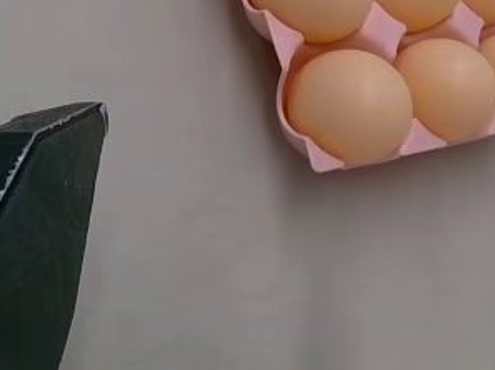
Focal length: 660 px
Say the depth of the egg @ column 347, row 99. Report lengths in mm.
The camera is 209 mm from the egg @ column 347, row 99.
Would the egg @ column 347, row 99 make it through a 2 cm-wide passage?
No.
